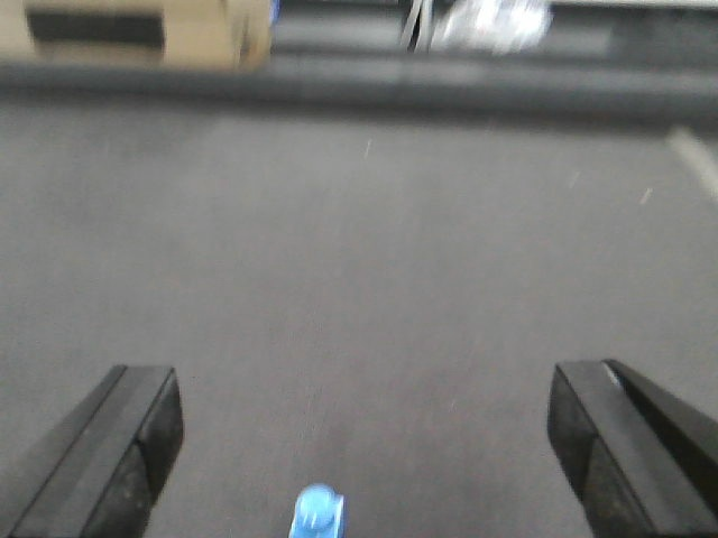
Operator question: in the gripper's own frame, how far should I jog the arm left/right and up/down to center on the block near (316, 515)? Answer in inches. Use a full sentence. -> In the gripper frame, pointing the fingers straight at the block near (316, 515) calls for a shift of 1.0 in left and 8.9 in down.
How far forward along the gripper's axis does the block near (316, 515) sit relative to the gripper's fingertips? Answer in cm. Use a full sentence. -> The along-axis distance from the fingertips to the block near (316, 515) works out to 18.2 cm.
